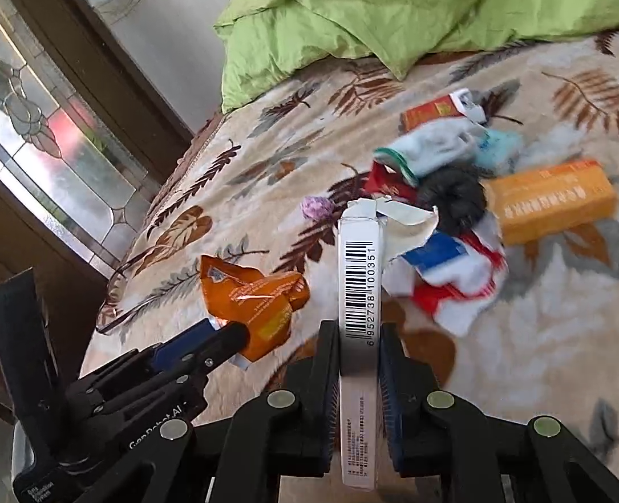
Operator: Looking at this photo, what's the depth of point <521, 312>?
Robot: About 19.8 centimeters.
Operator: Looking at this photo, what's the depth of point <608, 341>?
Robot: About 14.9 centimeters.
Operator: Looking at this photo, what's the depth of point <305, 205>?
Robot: About 38.8 centimeters.
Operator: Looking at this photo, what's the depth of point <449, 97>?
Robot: About 35.5 centimeters.
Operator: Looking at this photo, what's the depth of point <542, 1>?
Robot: About 33.3 centimeters.
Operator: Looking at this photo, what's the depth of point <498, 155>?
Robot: About 26.5 centimeters.
